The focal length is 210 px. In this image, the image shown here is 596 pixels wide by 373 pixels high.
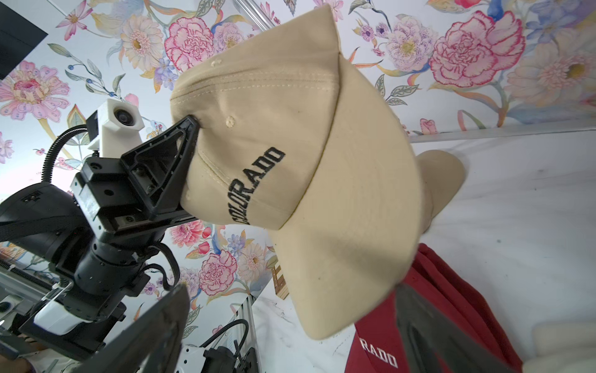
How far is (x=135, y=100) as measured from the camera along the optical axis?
649 mm

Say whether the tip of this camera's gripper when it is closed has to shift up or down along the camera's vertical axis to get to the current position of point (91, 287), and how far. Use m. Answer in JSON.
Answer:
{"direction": "down", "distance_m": 0.047}

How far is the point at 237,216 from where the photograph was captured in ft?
0.510

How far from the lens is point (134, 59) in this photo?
2.097ft

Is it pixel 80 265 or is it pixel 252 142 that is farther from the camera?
pixel 80 265

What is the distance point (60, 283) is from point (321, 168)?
0.894 ft

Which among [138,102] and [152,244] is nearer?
[152,244]

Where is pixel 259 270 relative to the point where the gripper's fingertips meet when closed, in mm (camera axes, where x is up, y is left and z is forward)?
(-285, 124, 721)

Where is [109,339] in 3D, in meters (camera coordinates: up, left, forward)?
(-0.305, 0.369, 0.423)

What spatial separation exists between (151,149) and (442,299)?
1.093 ft

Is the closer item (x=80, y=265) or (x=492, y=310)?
(x=80, y=265)

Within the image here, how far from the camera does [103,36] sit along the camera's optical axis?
61.2cm

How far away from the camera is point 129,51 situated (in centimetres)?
63.3

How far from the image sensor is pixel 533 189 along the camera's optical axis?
12.46 inches

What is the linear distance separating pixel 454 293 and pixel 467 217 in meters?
0.185

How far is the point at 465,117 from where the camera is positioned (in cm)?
49.6

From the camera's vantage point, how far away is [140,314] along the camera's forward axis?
27.89 inches

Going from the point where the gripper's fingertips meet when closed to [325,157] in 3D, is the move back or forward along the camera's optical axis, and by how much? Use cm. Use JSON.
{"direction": "forward", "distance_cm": 3.1}

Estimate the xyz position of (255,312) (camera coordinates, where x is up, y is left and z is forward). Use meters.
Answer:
(-0.417, 0.121, 0.700)

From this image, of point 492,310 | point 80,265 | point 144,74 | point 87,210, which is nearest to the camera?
point 87,210

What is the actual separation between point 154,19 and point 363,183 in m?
0.847

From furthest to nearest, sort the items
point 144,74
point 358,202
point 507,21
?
point 144,74, point 507,21, point 358,202

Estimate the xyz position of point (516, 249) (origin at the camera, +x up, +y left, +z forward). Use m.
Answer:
(-0.091, -0.311, 0.286)

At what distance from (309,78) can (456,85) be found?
50.6 centimetres

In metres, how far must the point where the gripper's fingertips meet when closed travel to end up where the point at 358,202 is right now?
0.054

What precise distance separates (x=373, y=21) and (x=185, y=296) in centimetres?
58.6

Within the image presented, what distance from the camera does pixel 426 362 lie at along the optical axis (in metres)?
0.079
